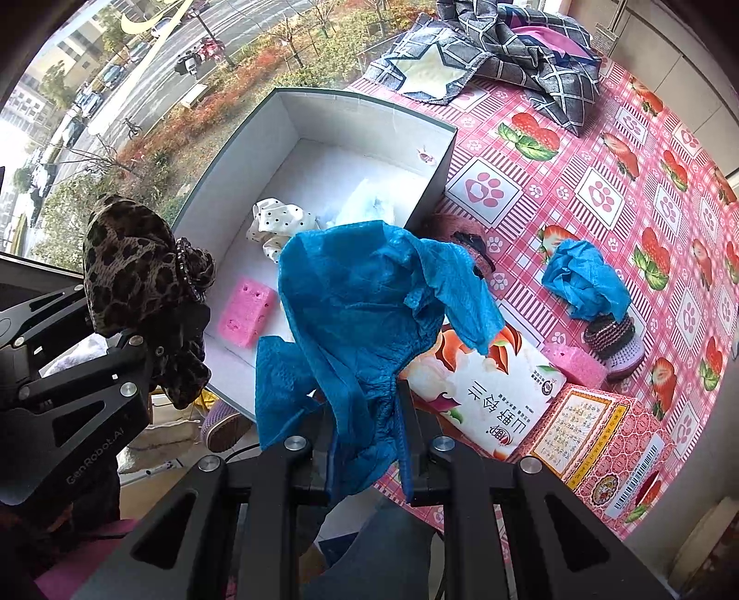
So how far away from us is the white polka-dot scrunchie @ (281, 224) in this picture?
~24.5 centimetres
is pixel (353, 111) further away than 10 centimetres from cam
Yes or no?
yes
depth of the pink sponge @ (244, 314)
~27.5 centimetres
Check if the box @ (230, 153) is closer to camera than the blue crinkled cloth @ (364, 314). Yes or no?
no
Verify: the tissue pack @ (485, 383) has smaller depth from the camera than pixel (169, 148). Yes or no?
yes
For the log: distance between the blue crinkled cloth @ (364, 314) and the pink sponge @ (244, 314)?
~21.6 centimetres
